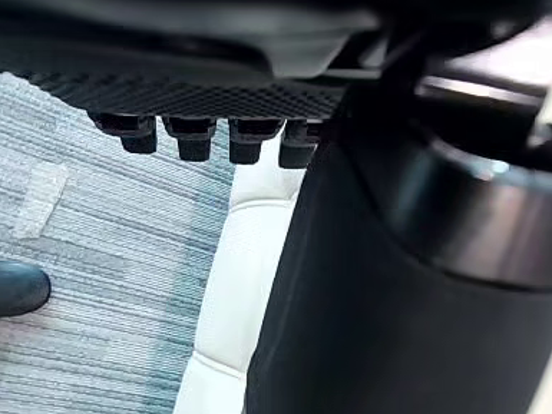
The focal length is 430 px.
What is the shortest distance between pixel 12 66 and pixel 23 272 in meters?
0.534

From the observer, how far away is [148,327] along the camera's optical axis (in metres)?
0.584

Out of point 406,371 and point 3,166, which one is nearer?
point 406,371

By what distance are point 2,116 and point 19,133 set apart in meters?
0.029

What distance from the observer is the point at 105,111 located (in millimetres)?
86

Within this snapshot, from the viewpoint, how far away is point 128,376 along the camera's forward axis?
0.566 metres

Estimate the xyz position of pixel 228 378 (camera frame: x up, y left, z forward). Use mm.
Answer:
(-176, 50, 431)

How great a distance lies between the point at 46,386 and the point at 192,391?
0.639ft

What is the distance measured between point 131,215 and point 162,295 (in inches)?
4.86

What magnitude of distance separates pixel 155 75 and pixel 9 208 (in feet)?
1.826

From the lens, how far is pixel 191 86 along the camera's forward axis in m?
0.065

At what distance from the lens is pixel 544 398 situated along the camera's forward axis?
12.38 inches

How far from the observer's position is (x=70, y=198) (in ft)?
1.799

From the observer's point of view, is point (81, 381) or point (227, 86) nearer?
point (227, 86)

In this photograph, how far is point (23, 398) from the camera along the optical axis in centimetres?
50.6

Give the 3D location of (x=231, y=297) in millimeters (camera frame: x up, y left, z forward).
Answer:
(-105, 53, 491)

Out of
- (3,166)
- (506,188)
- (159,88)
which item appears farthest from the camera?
(3,166)

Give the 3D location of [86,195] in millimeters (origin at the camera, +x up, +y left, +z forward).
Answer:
(16, 259, 558)

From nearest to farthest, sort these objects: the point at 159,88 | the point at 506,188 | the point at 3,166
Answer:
1. the point at 506,188
2. the point at 159,88
3. the point at 3,166

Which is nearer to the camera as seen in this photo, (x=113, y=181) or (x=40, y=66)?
(x=40, y=66)

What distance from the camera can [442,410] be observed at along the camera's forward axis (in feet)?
0.171

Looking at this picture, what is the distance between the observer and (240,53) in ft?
0.168

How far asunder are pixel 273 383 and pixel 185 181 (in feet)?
1.904
